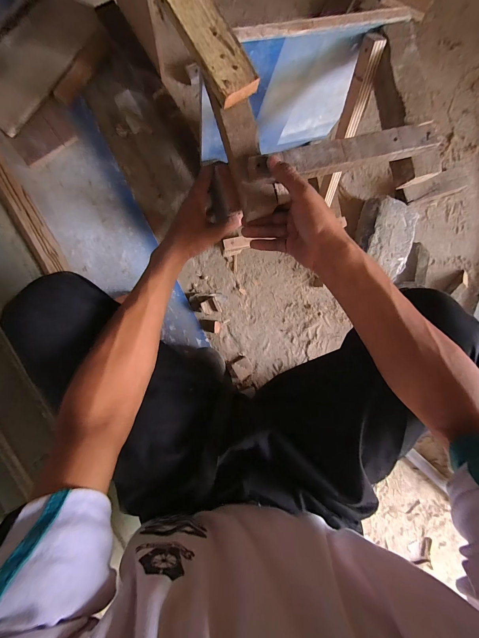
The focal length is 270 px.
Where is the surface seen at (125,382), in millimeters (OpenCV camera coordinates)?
(-129, 71, 308)

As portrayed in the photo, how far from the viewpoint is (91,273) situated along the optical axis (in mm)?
639

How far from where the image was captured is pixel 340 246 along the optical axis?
0.30m

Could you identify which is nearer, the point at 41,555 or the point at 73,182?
the point at 41,555

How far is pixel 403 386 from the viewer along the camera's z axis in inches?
12.58

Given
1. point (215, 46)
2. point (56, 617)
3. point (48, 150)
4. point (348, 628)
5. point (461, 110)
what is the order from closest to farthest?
1. point (56, 617)
2. point (348, 628)
3. point (215, 46)
4. point (48, 150)
5. point (461, 110)

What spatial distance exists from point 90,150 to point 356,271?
0.68m

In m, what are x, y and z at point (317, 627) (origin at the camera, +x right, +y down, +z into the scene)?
(0.051, 0.201, 0.179)

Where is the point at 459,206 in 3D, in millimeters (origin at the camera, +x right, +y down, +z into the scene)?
(578, -295, 718)

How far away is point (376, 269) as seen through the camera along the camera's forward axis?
0.967ft

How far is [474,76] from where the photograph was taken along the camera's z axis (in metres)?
0.70

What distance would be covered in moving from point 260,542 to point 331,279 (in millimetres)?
283

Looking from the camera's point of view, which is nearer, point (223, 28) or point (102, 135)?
point (223, 28)

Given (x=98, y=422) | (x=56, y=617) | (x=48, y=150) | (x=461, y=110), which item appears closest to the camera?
(x=56, y=617)

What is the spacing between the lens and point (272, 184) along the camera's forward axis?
339mm

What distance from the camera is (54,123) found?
0.62 meters

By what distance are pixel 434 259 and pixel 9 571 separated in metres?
0.92

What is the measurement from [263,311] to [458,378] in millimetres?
453

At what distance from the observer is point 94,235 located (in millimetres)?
641

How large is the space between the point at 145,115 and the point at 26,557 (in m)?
0.78

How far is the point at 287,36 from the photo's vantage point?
341 millimetres

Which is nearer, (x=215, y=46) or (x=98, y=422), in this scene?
(x=98, y=422)

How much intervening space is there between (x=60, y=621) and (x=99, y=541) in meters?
0.04
